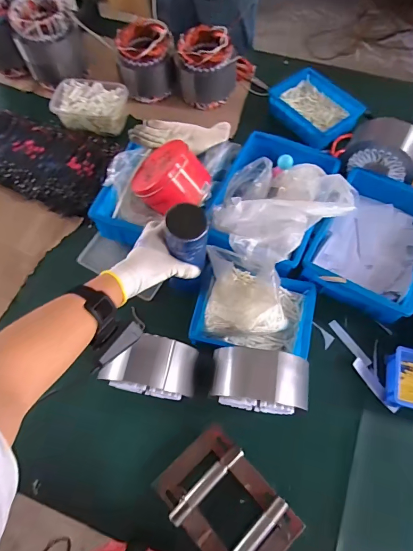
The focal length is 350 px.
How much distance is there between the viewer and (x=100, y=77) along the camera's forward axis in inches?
40.10

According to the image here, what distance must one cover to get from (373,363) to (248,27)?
1.102 meters

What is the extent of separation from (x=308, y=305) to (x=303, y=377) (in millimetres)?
150

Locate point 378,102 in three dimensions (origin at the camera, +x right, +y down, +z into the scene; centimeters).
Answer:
(47.3, -47.7, 97.7)

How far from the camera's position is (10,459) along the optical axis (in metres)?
0.261

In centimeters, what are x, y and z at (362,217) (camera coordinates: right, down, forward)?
(32.5, -12.1, 74.1)

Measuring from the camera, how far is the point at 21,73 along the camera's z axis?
999 millimetres

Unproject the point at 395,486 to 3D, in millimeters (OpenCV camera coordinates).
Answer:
(324, 361, 607)

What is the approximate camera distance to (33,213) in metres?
0.786

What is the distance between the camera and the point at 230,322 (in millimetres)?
586

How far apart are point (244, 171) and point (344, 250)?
26.1 centimetres

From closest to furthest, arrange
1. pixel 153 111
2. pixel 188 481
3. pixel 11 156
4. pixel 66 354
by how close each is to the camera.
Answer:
pixel 66 354
pixel 188 481
pixel 11 156
pixel 153 111

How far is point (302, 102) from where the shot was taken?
90.3 centimetres

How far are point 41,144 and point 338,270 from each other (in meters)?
0.737

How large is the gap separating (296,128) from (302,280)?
0.406m

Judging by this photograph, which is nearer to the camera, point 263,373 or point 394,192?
point 263,373

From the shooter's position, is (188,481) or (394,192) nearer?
(188,481)

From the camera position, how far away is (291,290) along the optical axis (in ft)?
2.187

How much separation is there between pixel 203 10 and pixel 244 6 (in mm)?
137

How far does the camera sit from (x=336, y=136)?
2.807 feet

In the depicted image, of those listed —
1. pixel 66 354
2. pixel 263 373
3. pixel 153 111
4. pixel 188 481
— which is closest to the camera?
pixel 66 354

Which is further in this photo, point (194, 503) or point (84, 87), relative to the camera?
point (84, 87)

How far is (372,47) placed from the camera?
2253 mm
